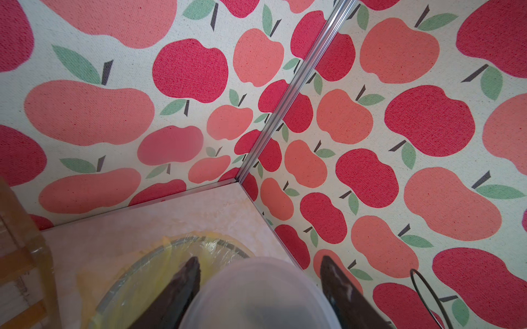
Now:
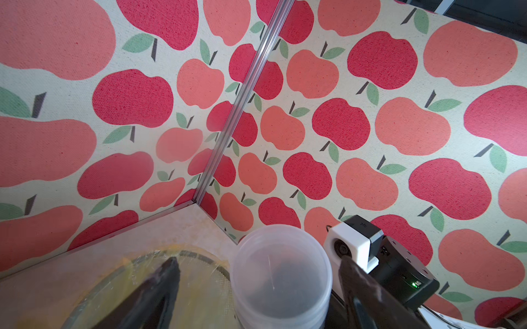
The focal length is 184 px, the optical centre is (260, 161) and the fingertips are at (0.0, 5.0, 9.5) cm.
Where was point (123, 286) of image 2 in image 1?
[160, 266]
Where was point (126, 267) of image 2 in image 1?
[165, 248]
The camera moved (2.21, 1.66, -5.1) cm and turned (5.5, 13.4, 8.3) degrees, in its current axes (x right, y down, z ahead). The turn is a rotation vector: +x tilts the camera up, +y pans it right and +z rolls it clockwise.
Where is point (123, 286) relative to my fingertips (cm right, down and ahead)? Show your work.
In image 1: (160, 266)
Lens distortion: small
Without the rotation = (160, 266) rotated by (-5.5, -13.4, -8.3) degrees = (107, 333)
Parallax in y = 333 - 286 = 47 px
Pixels from centre = 333 - 161 = 172 px
Depth = (focal length × move down - pixels from centre × move ahead) / parallax = (184 × 1.66 - 172 × (-5.1)) / 47 = (305.44 - (-877.2)) / 47 = 1182.64 / 47 = 25.2 cm
Right of the camera ≈ -18.8 cm
Down from the camera ≈ 16.2 cm
Offset = (right, down, depth) - fingertips = (-18.8, 16.2, 25.2) - (0.0, 5.0, 9.5) = (-18.8, 11.2, 15.7) cm
Is that point where the fingertips would close? no
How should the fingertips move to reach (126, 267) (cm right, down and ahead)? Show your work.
In image 1: (165, 248)
Lens distortion: small
Without the rotation = (165, 248) rotated by (-5.5, -13.4, -8.3) degrees = (113, 308)
Parallax in y = 308 - 267 = 41 px
Pixels from centre = 308 - 161 = 147 px
Depth = (focal length × move down - pixels from centre × move ahead) / parallax = (184 × 1.66 - 147 × (-5.1)) / 41 = (305.44 - (-749.7)) / 41 = 1055.14 / 41 = 25.7 cm
Right of the camera ≈ -18.7 cm
Down from the camera ≈ 13.9 cm
Offset = (right, down, depth) - fingertips = (-18.7, 13.9, 25.7) - (0.0, 5.0, 9.5) = (-18.7, 8.9, 16.2) cm
Is that point where the fingertips would close? no
